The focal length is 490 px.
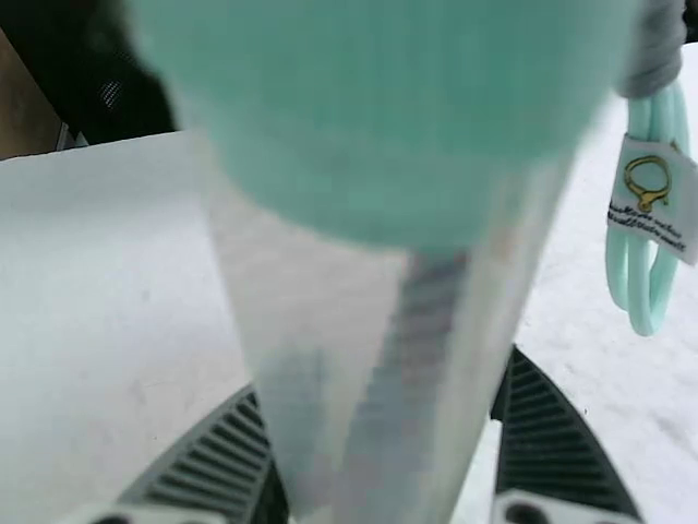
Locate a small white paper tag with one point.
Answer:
[650,197]

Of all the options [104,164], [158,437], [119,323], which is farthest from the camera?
[104,164]

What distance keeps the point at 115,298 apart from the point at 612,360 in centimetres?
27.5

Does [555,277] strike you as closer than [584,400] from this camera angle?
No

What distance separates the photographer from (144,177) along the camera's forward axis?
371mm

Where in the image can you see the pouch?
(370, 326)

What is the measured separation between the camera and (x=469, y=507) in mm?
206

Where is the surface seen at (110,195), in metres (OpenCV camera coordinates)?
(-0.172, -0.049, 0.356)

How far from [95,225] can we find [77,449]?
0.162 meters

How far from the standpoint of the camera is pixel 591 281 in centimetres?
28.9

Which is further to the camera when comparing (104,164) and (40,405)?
(104,164)

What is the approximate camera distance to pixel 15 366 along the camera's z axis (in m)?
0.259

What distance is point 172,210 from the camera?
0.344 m

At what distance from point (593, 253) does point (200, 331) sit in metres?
0.239

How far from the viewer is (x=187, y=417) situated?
0.234 m

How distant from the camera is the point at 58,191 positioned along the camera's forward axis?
14.26 inches

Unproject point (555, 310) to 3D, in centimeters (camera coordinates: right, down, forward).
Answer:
(11.5, 2.6, 27.5)

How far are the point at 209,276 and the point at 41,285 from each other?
0.332 feet

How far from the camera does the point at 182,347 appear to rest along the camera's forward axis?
0.263 meters
